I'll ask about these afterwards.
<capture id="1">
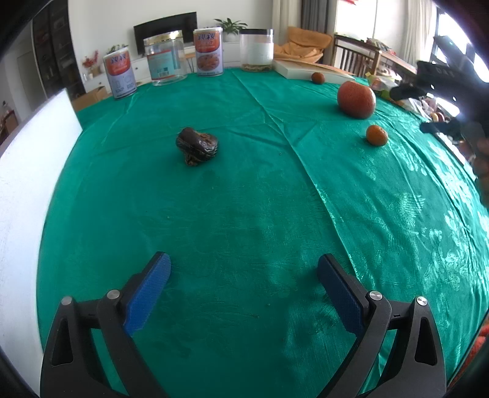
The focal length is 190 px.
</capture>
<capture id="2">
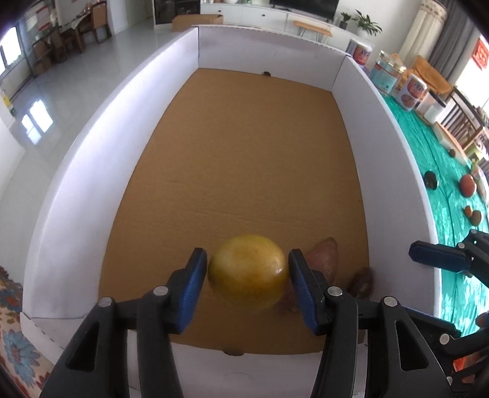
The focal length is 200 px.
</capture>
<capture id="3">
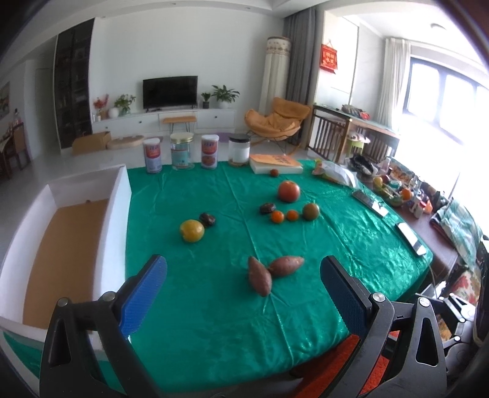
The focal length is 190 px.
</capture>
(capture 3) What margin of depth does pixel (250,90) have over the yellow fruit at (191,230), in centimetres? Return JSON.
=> {"estimate_cm": 233.0}
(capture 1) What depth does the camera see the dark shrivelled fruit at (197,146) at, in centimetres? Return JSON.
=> {"estimate_cm": 15.0}
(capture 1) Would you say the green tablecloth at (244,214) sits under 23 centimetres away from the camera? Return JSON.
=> {"estimate": true}
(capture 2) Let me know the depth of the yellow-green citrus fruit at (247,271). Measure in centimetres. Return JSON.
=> {"estimate_cm": 7.6}
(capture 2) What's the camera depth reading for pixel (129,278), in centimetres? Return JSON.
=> {"estimate_cm": 15.0}
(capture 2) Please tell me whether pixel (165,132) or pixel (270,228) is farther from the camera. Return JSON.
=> {"estimate": "pixel (165,132)"}
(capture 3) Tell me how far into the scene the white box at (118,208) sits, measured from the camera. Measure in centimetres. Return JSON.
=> {"estimate_cm": 34.9}
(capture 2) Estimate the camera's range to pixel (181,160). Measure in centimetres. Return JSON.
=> {"estimate_cm": 21.4}
